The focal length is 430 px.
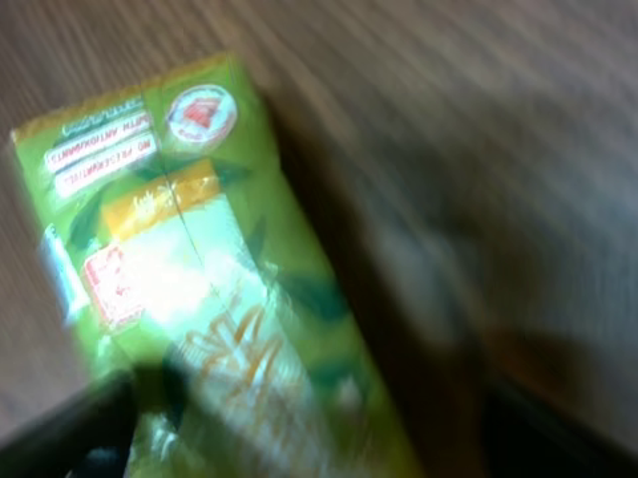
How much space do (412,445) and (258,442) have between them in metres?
0.055

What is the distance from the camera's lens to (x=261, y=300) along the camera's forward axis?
80 mm

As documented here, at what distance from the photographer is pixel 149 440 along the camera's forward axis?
0.276 feet

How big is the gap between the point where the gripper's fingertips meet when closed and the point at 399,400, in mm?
36

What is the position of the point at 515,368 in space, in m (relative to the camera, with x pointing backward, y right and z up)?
(-0.109, 0.049, -0.033)

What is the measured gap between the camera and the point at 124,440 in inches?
3.33

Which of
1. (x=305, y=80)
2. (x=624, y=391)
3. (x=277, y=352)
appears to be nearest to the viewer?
(x=277, y=352)

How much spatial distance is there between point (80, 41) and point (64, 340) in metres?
0.109

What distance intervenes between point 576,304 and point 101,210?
0.108m

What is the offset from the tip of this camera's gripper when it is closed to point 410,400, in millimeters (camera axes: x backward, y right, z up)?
(-23, 28, -9)

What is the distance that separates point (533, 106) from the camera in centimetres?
10.7

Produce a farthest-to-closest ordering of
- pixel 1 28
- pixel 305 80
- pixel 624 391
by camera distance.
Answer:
1. pixel 1 28
2. pixel 305 80
3. pixel 624 391

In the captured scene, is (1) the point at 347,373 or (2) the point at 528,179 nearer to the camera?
(1) the point at 347,373

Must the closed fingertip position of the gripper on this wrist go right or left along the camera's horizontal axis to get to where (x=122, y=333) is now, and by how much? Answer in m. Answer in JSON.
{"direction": "left", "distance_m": 0.034}

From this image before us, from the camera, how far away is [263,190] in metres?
0.083

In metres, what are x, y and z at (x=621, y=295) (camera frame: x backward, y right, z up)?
(-0.102, 0.071, -0.013)

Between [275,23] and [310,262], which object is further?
[275,23]

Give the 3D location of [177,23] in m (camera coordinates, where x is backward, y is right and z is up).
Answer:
(-0.138, -0.046, 0.070)

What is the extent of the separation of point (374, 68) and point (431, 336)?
2.93 inches

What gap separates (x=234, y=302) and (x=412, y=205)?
58 millimetres

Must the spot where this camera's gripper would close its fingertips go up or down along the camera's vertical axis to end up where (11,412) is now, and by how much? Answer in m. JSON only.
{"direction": "down", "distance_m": 0.035}

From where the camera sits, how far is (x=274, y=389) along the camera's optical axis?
8.0 centimetres

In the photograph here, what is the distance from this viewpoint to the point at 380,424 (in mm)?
83

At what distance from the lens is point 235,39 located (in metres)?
0.131

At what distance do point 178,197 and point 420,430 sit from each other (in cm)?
8.8

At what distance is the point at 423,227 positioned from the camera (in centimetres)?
11.5

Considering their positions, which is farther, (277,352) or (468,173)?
(468,173)
